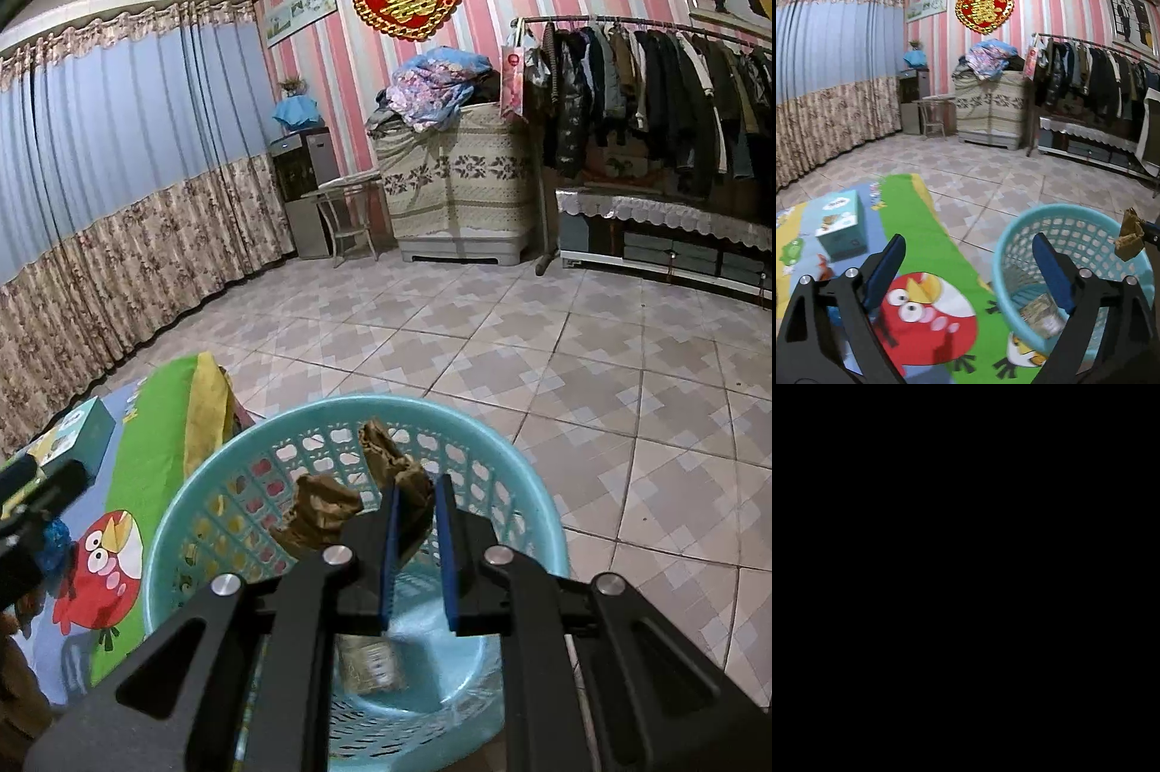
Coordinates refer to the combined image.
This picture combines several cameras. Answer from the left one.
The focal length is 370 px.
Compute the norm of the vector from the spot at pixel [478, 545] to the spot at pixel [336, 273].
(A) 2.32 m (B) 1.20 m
(A)
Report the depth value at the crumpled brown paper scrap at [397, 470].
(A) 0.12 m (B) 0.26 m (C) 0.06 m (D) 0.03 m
(A)
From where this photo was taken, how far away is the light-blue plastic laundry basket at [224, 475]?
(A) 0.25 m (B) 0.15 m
(A)
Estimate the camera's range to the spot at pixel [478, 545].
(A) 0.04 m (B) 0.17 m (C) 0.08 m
(C)
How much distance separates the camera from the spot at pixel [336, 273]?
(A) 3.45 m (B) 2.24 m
(B)
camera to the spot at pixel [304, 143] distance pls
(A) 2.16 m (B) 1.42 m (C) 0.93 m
(A)
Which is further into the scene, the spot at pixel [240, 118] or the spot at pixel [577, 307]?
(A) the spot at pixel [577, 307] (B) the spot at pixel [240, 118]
(B)
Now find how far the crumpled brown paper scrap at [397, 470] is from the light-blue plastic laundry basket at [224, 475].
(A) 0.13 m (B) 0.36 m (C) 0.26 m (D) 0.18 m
(D)
